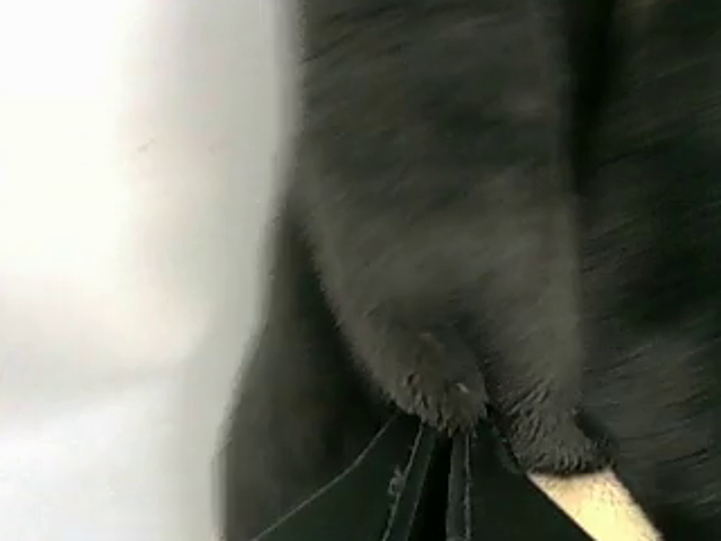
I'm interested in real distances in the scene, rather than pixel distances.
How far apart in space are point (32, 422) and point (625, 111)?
0.139 metres

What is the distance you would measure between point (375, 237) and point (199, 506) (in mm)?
85

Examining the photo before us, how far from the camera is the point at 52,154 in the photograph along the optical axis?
0.182 meters

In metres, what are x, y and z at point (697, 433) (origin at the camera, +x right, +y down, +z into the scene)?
(0.071, 0.034, 0.177)

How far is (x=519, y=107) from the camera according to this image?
162 mm

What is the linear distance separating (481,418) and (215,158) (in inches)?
3.19

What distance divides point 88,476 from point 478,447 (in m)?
0.114

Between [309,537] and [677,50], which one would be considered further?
[677,50]

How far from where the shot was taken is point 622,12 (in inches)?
6.58

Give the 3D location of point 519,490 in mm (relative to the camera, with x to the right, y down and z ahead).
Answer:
(18, 25, 98)

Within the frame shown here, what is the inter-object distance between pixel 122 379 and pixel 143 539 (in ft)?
0.126

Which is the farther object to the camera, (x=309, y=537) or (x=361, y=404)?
(x=361, y=404)

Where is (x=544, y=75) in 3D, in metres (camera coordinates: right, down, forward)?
(0.034, -0.036, 0.163)

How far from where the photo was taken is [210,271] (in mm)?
186

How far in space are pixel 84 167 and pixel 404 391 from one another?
3.36 inches

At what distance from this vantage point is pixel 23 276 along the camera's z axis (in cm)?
18.8

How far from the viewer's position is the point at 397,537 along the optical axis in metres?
0.093

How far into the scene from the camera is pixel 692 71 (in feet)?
0.546

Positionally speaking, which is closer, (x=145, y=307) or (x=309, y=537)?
(x=309, y=537)

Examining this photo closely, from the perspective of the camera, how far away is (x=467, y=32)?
160 mm

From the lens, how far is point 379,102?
0.158m
